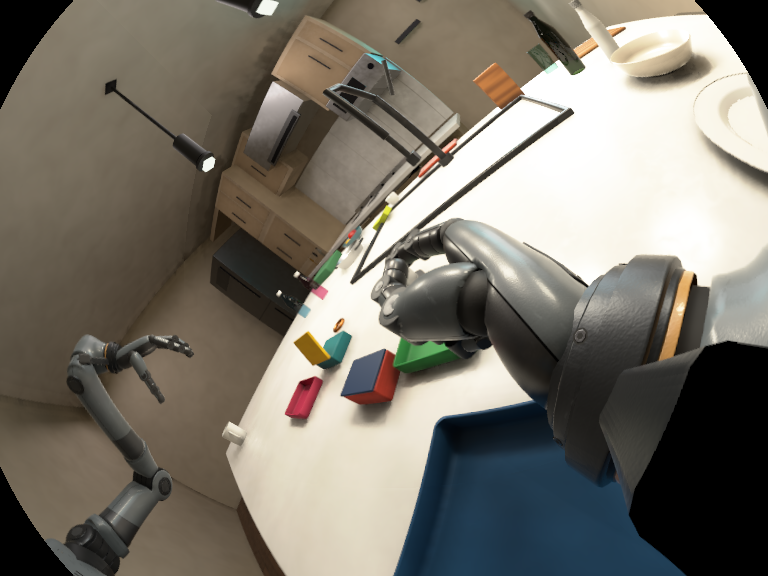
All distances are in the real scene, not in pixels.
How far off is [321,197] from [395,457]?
391.9cm

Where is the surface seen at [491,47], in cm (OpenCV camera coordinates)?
(128.6, -287.6, 188.3)

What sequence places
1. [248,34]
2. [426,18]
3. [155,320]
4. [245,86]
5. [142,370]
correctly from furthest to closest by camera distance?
[155,320] > [245,86] > [426,18] > [248,34] > [142,370]

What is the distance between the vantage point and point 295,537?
25.4 cm

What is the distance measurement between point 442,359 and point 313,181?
3.811 metres

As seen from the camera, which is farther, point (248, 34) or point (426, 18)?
point (426, 18)

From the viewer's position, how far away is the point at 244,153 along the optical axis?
2.766 meters

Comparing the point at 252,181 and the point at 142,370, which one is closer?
the point at 142,370

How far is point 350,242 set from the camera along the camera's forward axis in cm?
157.6

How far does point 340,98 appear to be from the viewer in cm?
63.1

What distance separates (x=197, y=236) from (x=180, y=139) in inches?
161.18

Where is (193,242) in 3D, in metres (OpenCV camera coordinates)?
(-3.775, -0.902, 4.024)

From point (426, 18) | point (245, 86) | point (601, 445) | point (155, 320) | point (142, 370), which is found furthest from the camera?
point (155, 320)

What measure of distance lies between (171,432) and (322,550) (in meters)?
4.773

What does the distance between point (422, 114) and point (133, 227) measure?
12.337 feet

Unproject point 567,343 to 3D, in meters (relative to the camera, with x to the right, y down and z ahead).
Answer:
(0.044, 0.013, 0.050)

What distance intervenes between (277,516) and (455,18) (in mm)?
4046

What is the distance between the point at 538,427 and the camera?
0.151m

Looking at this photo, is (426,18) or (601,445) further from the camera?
(426,18)

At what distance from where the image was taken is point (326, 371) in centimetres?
61.7

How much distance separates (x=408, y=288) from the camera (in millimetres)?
111

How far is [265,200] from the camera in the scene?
3.201 m

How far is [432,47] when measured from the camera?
2.094 meters
